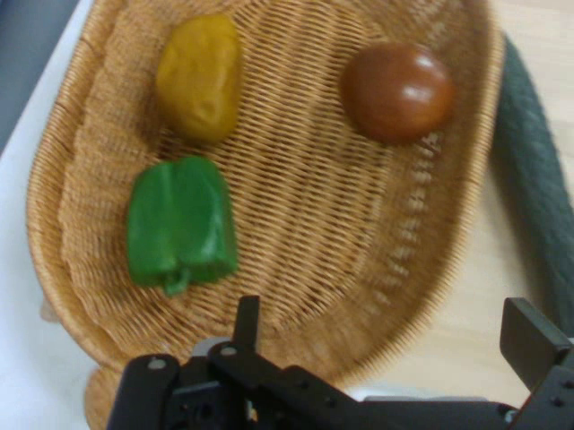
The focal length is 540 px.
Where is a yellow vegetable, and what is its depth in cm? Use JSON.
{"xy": [198, 80], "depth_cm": 35.8}
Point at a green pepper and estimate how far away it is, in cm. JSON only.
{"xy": [182, 244], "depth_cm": 32.3}
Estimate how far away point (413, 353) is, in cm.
37.0
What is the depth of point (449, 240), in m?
0.317
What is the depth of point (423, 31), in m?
0.398
